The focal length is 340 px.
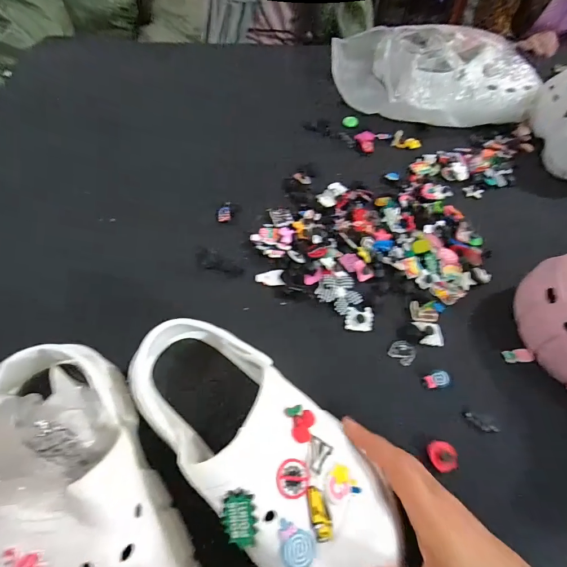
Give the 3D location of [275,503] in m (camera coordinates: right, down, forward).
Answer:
(-0.005, 0.143, 0.224)

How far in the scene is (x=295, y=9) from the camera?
0.898 m

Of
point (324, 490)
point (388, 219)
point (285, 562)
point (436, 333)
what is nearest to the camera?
point (285, 562)

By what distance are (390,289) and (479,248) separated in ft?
0.498

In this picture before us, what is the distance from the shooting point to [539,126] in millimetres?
615

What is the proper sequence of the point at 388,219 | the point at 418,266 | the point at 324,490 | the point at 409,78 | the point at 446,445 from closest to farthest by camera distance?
1. the point at 324,490
2. the point at 446,445
3. the point at 418,266
4. the point at 388,219
5. the point at 409,78

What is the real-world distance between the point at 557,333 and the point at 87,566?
1.459 feet

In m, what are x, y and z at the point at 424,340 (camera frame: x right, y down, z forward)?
(0.159, 0.064, 0.389)

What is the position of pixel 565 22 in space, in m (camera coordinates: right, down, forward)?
(0.798, -0.739, 0.975)

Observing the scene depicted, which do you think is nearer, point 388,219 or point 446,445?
point 446,445

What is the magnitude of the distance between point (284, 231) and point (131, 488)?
33.2 centimetres

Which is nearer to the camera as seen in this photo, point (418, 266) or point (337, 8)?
point (418, 266)

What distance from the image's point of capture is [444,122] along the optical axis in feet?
1.953

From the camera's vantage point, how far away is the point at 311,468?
0.240 m

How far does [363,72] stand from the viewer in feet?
2.348

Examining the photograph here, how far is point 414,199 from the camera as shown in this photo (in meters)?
0.506

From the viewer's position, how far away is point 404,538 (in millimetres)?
243

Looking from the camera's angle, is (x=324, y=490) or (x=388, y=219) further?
(x=388, y=219)

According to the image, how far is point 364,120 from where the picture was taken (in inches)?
25.34

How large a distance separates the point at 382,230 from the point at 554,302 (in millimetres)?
209

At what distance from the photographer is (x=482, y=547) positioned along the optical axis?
0.744 ft

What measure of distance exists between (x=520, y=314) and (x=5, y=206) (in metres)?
0.729

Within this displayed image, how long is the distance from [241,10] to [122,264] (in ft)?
2.339
